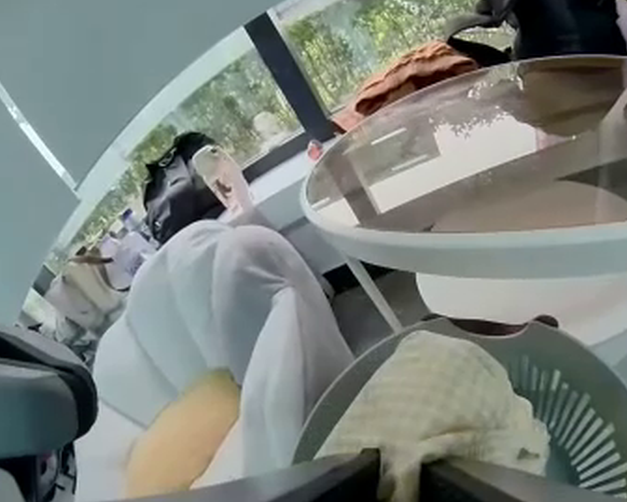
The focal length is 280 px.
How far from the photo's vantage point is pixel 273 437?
0.931 feet

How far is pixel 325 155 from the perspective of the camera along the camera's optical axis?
0.468 m

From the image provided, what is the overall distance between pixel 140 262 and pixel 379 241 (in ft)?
3.268

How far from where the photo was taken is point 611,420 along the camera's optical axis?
0.128 meters

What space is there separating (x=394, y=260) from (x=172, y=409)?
2.449ft

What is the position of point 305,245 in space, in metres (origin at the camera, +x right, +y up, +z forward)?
(-0.025, 0.016, 0.830)

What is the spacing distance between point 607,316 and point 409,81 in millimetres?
619

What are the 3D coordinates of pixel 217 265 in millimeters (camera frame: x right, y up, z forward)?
(-188, -25, 563)

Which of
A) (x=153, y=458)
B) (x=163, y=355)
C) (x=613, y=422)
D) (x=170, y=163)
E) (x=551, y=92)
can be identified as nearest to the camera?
(x=613, y=422)

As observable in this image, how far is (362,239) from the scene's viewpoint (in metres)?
0.197

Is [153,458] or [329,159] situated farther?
[153,458]

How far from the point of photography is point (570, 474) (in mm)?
198

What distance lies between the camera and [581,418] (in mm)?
174

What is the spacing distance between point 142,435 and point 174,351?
0.246 metres

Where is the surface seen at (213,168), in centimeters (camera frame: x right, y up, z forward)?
(-26.5, 21.8, 76.8)

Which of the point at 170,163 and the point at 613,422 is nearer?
the point at 613,422

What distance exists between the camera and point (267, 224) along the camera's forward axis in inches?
31.18

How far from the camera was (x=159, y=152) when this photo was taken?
1061 mm

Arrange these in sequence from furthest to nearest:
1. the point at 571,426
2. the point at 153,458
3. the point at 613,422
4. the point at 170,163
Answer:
the point at 170,163, the point at 153,458, the point at 571,426, the point at 613,422

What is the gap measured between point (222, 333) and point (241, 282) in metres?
0.128

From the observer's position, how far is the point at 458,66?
533 mm

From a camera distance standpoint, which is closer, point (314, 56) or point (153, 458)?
point (153, 458)

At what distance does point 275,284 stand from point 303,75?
25.82 inches
